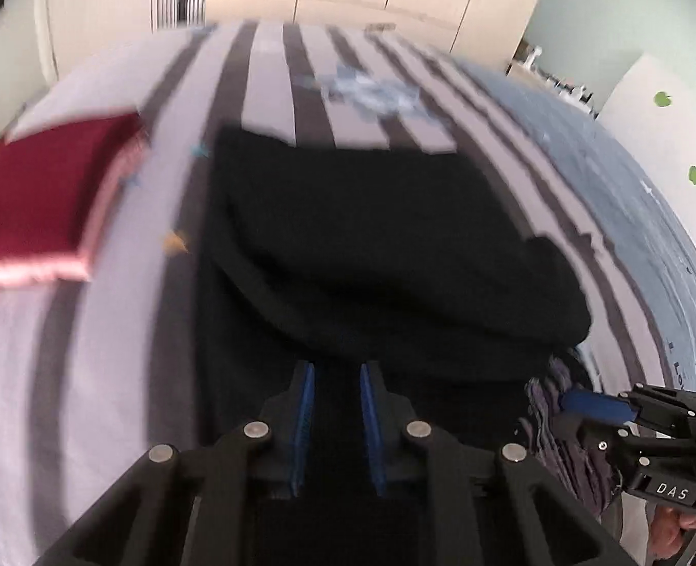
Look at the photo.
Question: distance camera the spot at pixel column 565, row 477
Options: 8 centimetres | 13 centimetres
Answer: 13 centimetres

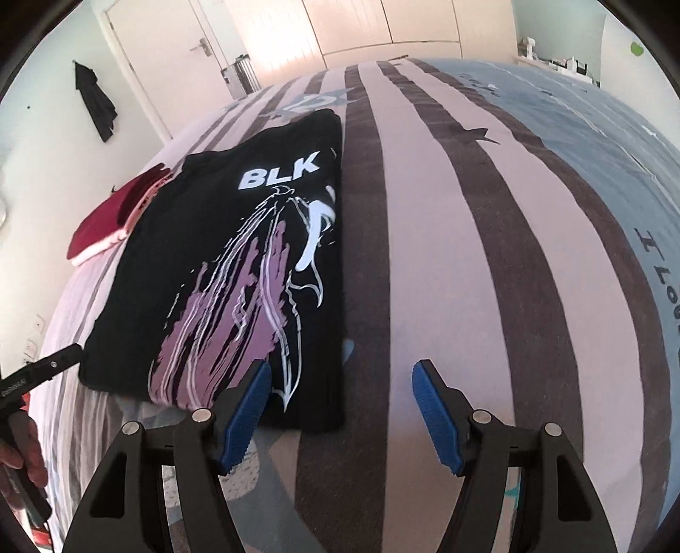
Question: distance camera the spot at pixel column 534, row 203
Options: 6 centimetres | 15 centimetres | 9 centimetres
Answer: 15 centimetres

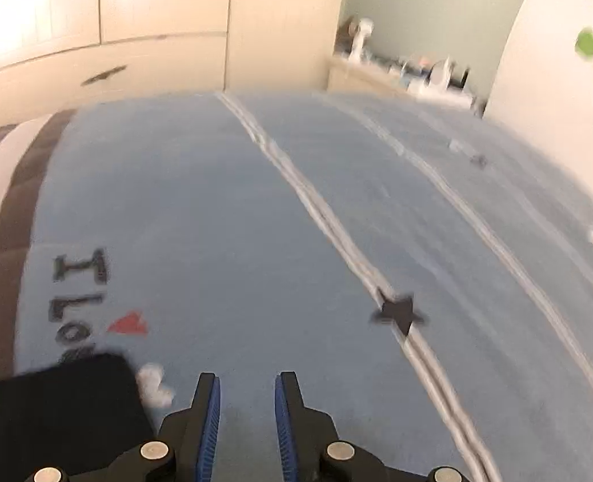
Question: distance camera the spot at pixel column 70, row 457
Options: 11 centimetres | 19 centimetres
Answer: 11 centimetres

